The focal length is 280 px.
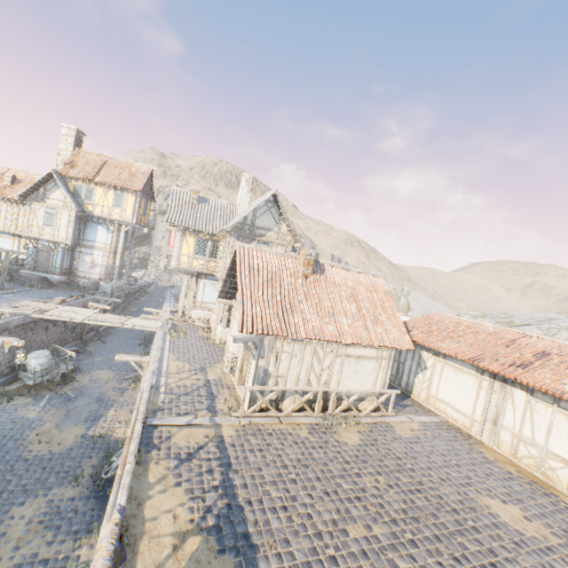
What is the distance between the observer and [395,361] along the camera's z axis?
53.3 ft

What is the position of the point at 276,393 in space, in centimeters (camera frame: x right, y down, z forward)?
(-26, 384, 996)

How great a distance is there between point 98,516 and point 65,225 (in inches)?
972

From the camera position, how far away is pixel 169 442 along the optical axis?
25.6 feet

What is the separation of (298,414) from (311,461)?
2267 millimetres

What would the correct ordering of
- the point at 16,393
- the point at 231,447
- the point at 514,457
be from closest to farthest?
the point at 231,447 → the point at 514,457 → the point at 16,393

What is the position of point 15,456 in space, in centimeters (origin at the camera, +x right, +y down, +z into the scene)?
(-982, 631, 1038)

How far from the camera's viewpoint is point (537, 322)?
22.5 m

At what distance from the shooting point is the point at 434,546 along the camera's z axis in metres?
6.14

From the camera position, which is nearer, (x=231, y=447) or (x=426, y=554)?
(x=426, y=554)

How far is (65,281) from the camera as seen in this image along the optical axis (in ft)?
85.6

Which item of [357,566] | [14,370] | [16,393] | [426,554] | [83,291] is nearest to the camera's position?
[357,566]

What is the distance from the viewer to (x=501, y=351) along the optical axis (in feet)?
38.7

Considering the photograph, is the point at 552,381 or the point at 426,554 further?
the point at 552,381

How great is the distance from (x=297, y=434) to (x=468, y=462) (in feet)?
19.5

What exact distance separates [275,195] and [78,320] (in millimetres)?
13888

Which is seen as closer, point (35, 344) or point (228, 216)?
point (35, 344)

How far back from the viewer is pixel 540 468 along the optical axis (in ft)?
31.3

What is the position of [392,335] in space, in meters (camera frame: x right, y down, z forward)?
(4.68, 2.20, 12.22)

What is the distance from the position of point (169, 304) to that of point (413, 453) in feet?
75.1

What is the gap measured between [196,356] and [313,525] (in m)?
10.3

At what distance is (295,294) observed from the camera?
37.9 ft

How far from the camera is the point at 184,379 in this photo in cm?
1185
